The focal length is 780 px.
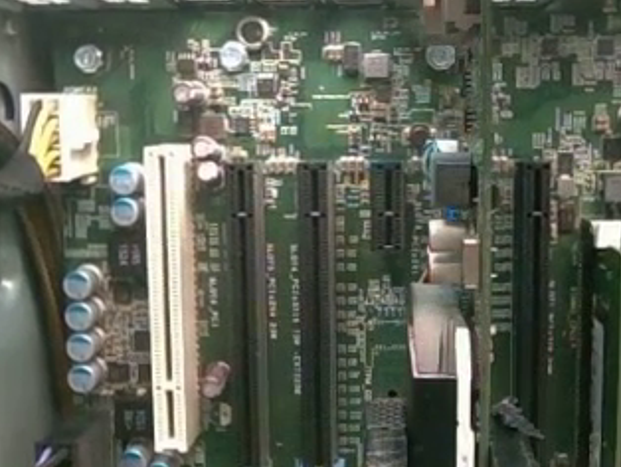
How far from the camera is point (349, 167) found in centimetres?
22.3

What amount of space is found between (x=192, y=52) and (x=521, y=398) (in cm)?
13.7

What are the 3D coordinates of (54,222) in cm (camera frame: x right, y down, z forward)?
(-7.2, -0.3, 23.2)

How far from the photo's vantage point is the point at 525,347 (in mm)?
221

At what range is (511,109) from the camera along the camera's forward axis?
0.706 ft

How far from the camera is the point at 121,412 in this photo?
0.24 m

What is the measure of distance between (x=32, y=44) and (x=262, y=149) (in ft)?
0.23

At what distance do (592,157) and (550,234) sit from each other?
0.03 metres

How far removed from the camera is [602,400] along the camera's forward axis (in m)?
0.22

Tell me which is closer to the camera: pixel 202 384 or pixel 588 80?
pixel 588 80

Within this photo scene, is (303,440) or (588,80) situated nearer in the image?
(588,80)

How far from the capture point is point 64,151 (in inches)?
8.31

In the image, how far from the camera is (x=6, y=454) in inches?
8.78

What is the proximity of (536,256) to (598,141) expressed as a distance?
0.04 m

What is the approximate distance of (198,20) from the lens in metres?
0.22

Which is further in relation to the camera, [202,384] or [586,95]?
[202,384]

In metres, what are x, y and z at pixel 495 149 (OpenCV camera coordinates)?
(0.052, -0.024, 0.216)

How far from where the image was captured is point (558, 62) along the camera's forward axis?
0.21 m

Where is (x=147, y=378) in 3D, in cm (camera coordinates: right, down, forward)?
(-4.7, 4.2, 23.9)

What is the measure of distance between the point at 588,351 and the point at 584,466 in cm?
3.4

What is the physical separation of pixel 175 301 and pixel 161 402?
2.9 centimetres
